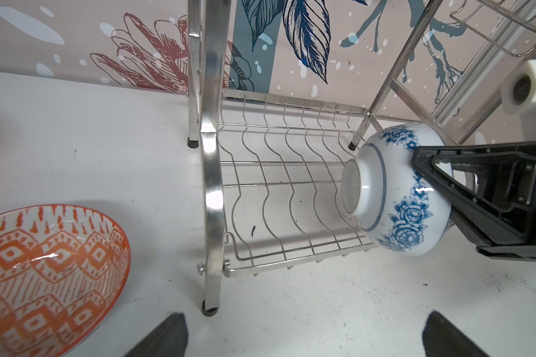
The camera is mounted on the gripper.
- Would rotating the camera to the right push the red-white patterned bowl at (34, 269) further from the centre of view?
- yes
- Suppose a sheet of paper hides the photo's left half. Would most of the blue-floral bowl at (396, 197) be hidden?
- no
